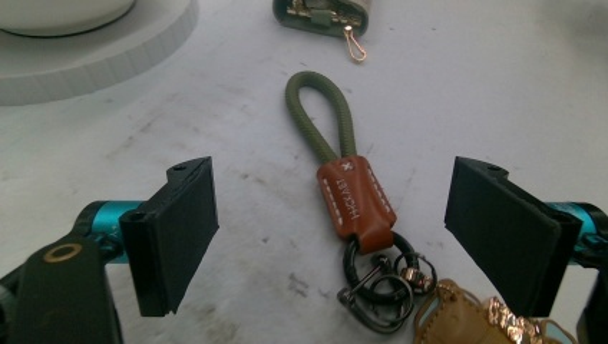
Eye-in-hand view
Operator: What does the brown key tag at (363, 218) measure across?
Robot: 23 mm
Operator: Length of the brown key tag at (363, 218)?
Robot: 40 mm
